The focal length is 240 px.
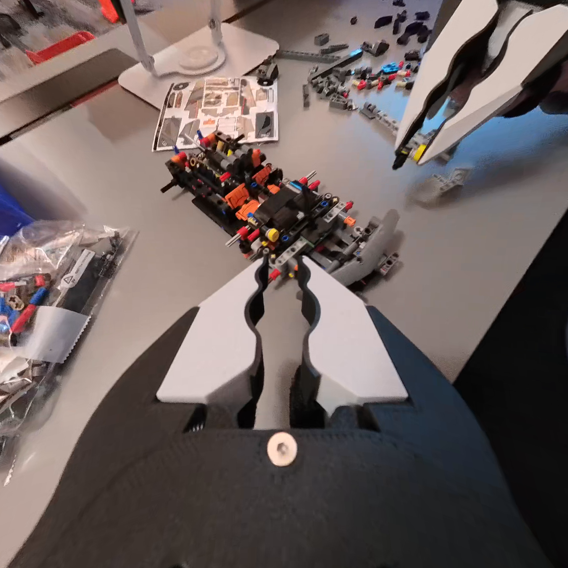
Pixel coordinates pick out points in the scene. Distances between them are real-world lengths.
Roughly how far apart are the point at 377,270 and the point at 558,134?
11.40 inches

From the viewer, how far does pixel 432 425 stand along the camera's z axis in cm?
5.7

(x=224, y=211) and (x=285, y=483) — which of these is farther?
(x=224, y=211)

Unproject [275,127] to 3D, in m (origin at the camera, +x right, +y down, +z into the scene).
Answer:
(-0.011, -0.197, 0.301)

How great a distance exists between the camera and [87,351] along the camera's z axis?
0.203 metres

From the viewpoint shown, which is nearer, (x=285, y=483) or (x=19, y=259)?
(x=285, y=483)

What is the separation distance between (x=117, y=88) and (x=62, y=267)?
0.331m

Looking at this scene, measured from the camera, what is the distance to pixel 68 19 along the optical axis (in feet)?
7.703

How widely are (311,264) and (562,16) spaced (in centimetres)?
20.9

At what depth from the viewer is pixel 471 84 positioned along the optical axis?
20.1cm

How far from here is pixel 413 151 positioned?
18.2 cm

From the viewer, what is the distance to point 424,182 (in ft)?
0.833

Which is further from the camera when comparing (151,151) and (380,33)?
(380,33)

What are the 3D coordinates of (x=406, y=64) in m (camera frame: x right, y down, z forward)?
(0.178, -0.319, 0.346)

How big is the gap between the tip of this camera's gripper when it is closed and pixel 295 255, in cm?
5.0

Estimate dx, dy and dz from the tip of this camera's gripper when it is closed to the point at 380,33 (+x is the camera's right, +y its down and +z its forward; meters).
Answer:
(0.155, -0.388, 0.233)

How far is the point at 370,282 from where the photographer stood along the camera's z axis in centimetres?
21.2

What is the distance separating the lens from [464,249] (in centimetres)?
21.9

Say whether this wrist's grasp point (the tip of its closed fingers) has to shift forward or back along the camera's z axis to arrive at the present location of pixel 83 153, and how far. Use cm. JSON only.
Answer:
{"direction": "forward", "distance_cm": 15.8}

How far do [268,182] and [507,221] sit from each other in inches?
9.11

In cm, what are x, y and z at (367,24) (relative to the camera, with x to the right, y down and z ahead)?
(14.0, -43.6, 40.0)

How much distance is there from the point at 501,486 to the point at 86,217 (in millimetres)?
359

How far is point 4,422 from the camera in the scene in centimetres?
16.8

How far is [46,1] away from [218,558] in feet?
15.348

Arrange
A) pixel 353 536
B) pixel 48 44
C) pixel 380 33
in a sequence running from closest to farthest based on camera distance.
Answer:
pixel 353 536
pixel 380 33
pixel 48 44

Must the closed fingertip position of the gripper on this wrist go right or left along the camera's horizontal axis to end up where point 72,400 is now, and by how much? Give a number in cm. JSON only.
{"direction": "left", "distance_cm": 16.6}

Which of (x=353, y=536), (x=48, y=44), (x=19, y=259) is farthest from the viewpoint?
(x=48, y=44)
